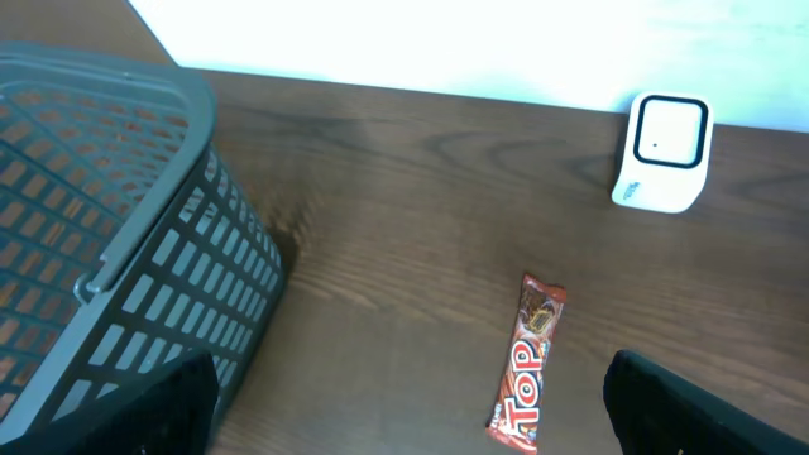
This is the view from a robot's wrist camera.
Operator: What's the straight-line gap from fingertip to the red-orange candy bar?
Robot: 37.1 cm.
Operator: In a straight line, how far is the dark grid-walled basket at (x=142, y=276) from the fingertips?
Robot: 25.4 cm.
